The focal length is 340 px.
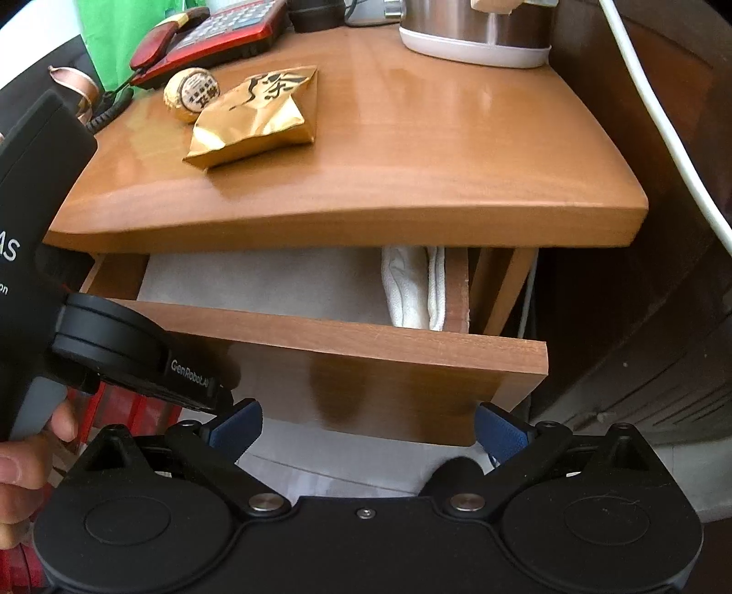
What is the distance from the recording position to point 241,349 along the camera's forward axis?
0.392ft

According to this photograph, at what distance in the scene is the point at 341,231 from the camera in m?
0.132

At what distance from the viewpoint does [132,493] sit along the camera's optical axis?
49 millimetres

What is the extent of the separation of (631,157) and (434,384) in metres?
0.160

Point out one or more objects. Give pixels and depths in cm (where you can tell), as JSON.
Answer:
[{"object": "cream towel", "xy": [414, 287]}, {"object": "red telephone", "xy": [214, 36]}, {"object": "gold foil packet", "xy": [256, 123], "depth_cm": 12.1}, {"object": "desk", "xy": [411, 151], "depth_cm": 12.9}]

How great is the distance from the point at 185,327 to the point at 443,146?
128 mm

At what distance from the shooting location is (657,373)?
0.181 metres

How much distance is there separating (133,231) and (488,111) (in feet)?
0.628

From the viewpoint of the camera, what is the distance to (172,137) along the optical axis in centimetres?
16.9

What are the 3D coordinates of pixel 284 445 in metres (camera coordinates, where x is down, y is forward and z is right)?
(0.201, 0.516, -0.139)

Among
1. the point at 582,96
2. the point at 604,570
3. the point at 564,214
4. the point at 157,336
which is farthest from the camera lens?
the point at 582,96

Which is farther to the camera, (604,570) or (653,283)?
(653,283)

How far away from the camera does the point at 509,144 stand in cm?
12.9

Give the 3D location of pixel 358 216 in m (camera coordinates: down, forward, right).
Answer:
(-0.039, 0.125, -0.005)

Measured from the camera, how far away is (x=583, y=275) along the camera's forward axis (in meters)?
0.210

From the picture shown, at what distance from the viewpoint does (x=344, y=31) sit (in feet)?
0.908

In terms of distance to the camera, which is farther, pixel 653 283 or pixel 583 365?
pixel 583 365

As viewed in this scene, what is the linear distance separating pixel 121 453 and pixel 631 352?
247 millimetres
